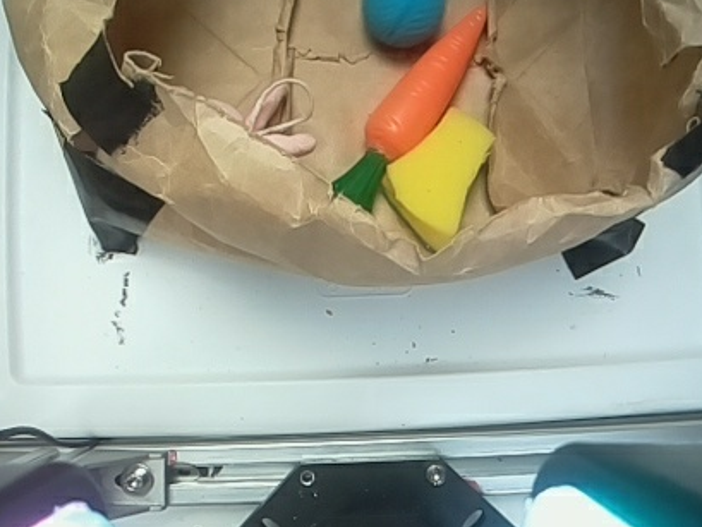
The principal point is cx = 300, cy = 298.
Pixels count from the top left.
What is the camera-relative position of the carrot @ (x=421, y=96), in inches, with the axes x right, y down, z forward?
(2.2, -3.7, 10.2)
